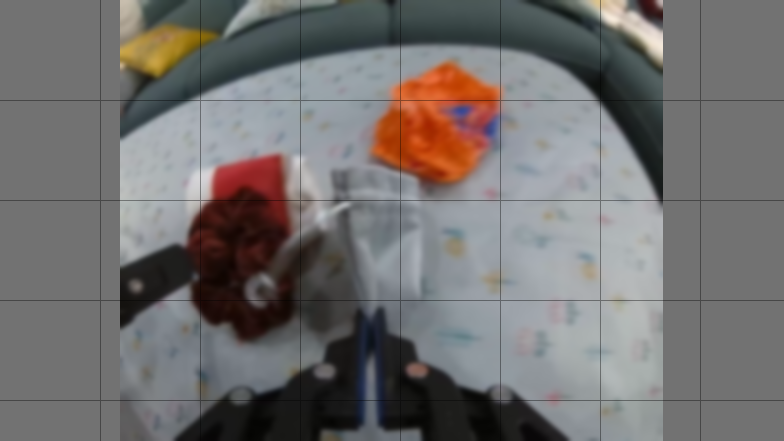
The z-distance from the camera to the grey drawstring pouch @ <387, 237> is 13cm.
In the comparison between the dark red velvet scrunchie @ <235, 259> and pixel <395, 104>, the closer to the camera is the dark red velvet scrunchie @ <235, 259>.
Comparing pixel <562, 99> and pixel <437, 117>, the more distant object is pixel <562, 99>.
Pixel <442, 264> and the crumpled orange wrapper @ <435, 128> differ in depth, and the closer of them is pixel <442, 264>.
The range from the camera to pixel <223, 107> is 31cm.
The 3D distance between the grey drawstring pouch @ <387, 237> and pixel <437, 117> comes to 10cm.
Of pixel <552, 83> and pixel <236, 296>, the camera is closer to pixel <236, 296>.
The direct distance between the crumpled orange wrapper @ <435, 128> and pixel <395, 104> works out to 4cm.
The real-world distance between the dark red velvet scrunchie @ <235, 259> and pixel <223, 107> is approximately 30cm.
